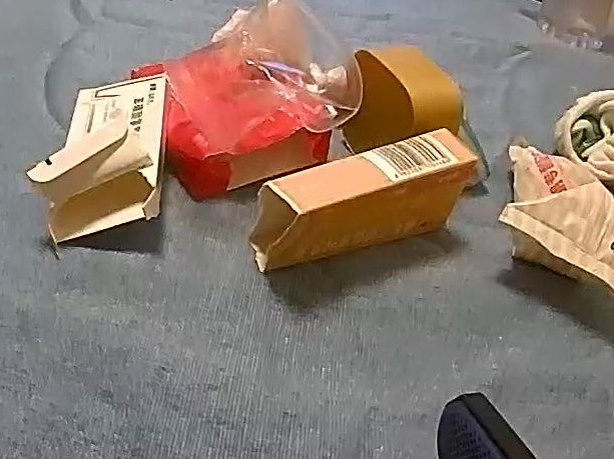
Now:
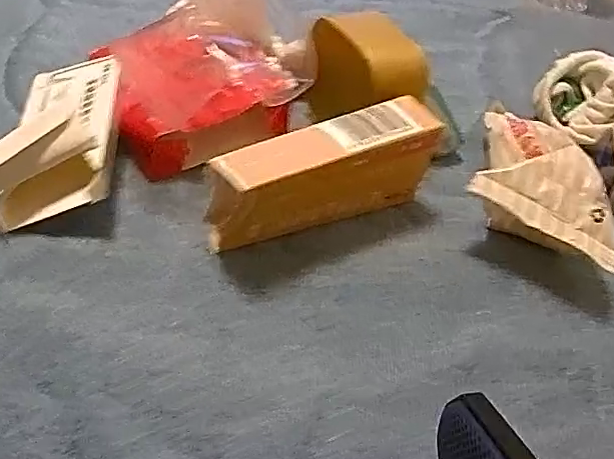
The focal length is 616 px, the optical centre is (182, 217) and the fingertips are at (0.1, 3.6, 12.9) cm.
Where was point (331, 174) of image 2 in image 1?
[374, 202]
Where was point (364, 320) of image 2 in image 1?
[401, 341]
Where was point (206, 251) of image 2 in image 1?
[253, 271]
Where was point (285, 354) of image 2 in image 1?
[331, 372]
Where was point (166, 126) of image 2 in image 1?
[213, 147]
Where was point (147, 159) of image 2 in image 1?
[191, 178]
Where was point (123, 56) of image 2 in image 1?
[173, 77]
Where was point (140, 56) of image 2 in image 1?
[189, 78]
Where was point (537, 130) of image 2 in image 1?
[560, 165]
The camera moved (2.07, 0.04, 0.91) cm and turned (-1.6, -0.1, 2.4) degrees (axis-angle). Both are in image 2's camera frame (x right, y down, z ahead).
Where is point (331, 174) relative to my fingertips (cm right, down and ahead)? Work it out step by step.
Same point in image 1: (374, 202)
Lens distortion: too large to triangulate
Depth by eye ≈ 22.8 cm
Right of the camera ≈ 5.7 cm
Down from the camera ≈ -1.6 cm
Offset = (right, down, depth) − fingertips = (5.7, -1.6, 22.8) − (0.1, 3.6, 12.9) = (5.6, -5.2, 9.9) cm
Between the fingers? no
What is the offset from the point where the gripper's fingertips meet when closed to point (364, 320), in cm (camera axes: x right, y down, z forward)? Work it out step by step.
Same point in image 1: (401, 341)
Lens distortion: too large to triangulate
Depth by eye ≈ 21.6 cm
Right of the camera ≈ 6.6 cm
Down from the camera ≈ 3.8 cm
Offset = (right, down, depth) − fingertips = (6.6, 3.8, 21.6) − (0.1, 3.6, 12.9) = (6.5, 0.2, 8.7) cm
Between the fingers? no
